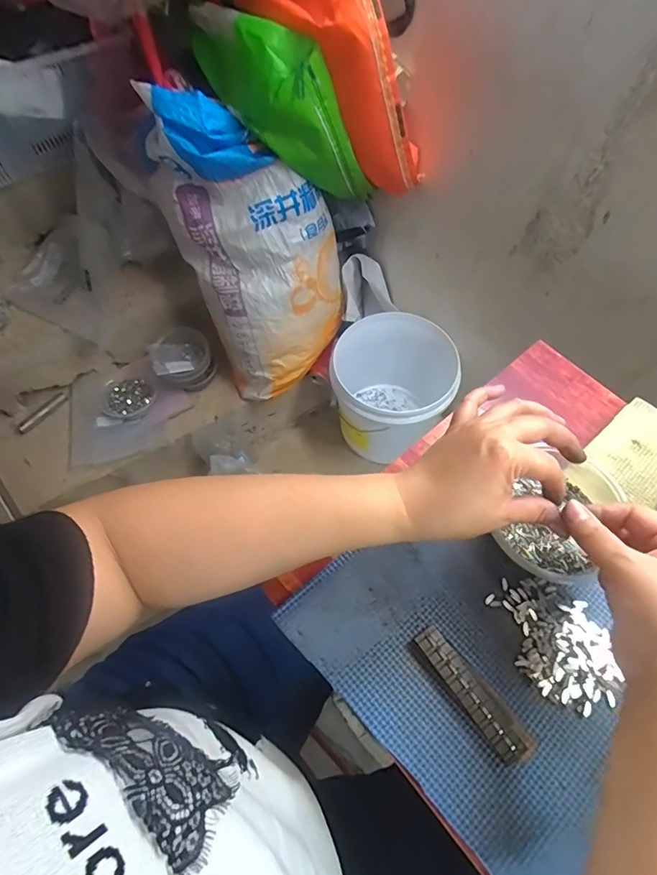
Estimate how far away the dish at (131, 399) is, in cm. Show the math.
Endpoints: (103, 399), (154, 399)
Physical size ≈ 11.0 cm
Apparent size = 154 - 103 = 51 px
Focal length ≈ 460 px
Distance = focal length * physical size / apparent size = 460 * 11.0 / 51 = 99.2 cm
